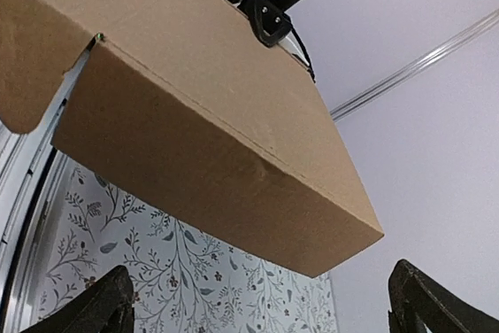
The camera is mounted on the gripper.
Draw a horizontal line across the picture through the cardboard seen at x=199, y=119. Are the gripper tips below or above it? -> Below.
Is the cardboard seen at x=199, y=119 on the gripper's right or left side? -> Left.
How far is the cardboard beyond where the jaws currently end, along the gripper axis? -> About 4 cm.
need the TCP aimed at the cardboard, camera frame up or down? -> Up.
